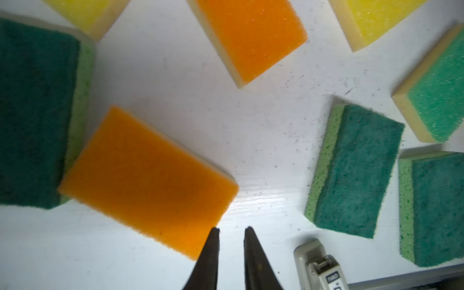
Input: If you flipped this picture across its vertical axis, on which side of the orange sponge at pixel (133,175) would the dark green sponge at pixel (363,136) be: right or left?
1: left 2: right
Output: 1
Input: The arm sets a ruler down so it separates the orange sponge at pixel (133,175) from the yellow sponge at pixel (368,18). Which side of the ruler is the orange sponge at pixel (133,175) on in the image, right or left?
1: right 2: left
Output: 2
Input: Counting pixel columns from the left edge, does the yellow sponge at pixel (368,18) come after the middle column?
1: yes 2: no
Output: 1
